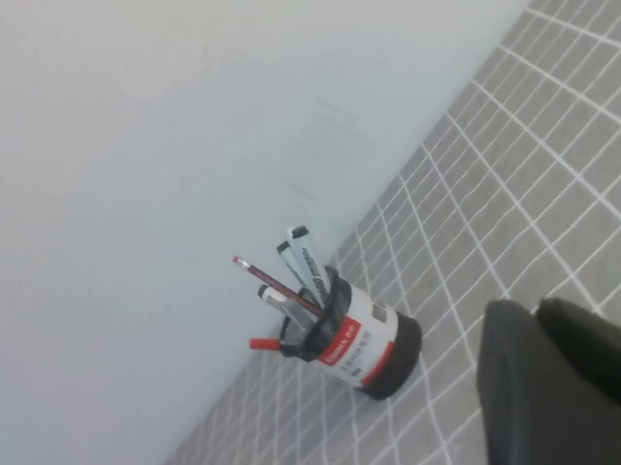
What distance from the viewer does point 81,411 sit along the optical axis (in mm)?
964

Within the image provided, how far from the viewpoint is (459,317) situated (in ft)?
1.625

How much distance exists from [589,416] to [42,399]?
1007 mm

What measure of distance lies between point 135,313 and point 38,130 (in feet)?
0.970

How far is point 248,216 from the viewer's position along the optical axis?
81.3 centimetres

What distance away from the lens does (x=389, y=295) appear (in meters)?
0.631

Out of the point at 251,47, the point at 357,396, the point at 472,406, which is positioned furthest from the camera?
the point at 251,47

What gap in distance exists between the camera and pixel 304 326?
20.29 inches

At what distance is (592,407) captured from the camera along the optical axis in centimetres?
8.1

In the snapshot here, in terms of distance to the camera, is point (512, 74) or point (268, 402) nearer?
point (512, 74)

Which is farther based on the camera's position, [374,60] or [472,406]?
[374,60]

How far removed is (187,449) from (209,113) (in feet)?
1.961

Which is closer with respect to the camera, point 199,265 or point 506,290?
point 506,290

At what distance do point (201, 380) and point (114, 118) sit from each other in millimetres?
444

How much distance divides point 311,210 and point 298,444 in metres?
0.319

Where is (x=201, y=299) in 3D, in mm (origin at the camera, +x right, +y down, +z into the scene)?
(-151, 91, 874)

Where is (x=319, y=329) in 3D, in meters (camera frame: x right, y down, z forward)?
(0.015, 0.078, 0.501)

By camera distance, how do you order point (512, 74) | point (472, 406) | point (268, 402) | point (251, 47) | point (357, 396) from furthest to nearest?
point (268, 402) → point (251, 47) → point (512, 74) → point (357, 396) → point (472, 406)

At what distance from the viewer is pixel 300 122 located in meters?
0.752

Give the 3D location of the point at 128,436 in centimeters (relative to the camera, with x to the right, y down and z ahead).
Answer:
(-29.4, 33.5, 99.9)

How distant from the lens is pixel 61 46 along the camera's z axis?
2.254ft

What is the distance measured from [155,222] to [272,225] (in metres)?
0.159

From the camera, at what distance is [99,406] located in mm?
962
